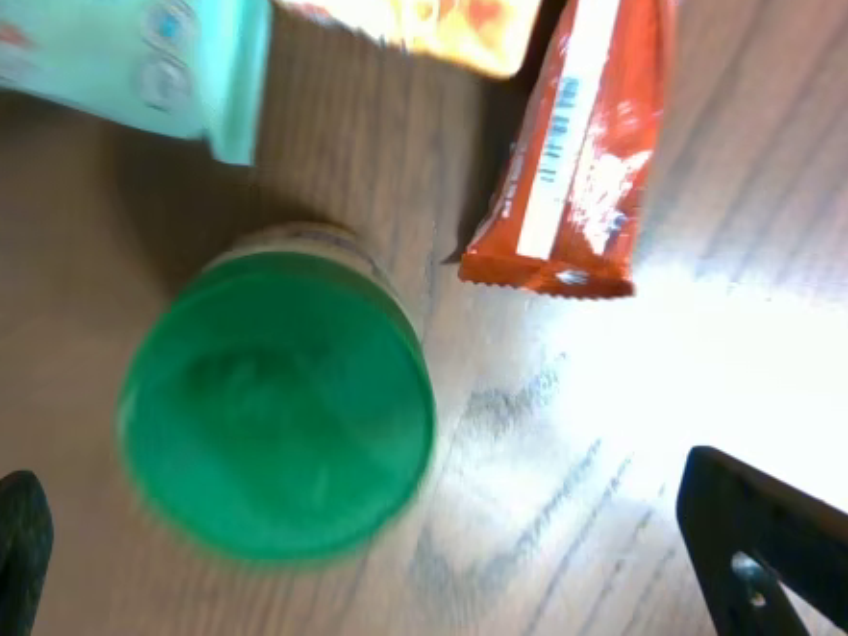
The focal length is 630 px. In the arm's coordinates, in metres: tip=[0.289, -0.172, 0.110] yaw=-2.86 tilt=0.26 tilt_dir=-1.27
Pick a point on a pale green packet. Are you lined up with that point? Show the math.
Pale green packet: at (118, 29)
Spot straight below the gripper: (351, 424)
Error right in the picture ≈ -0.062 m
Error up in the picture ≈ 0.090 m
Picture right, in the arm's axes = (cos(yaw), sin(yaw)) = (cos(-2.86), sin(-2.86)) = (-0.961, -0.278)
Picture up, in the arm's axes = (-sin(yaw), cos(yaw)) = (0.278, -0.961)
Move = error right × picture right + error up × picture up = -0.062 × (-0.961, -0.278) + 0.090 × (0.278, -0.961) = (0.085, -0.069) m
New position = tip + move = (0.289, -0.172) + (0.085, -0.069) = (0.374, -0.241) m
Length of the move = √(0.085² + (-0.069)²) = 0.109 m
Lined up (within 0.02 m)? 0.109 ≥ 0.02, so no
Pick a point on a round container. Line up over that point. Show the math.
Round container: at (275, 415)
Spot straight below the gripper: (351, 424)
Error right in the picture ≈ -0.016 m
Error up in the picture ≈ 0.002 m
Picture right, in the arm's axes = (cos(yaw), sin(yaw)) = (cos(-2.86), sin(-2.86)) = (-0.961, -0.278)
Picture up, in the arm's axes = (-sin(yaw), cos(yaw)) = (0.278, -0.961)
Move = error right × picture right + error up × picture up = -0.016 × (-0.961, -0.278) + 0.002 × (0.278, -0.961) = (0.016, 0.003) m
New position = tip + move = (0.289, -0.172) + (0.016, 0.003) = (0.305, -0.169) m
Length of the move = √(0.016² + 0.003²) = 0.016 m
Already lined up (within 0.02 m)? 0.016 < 0.02, so yes
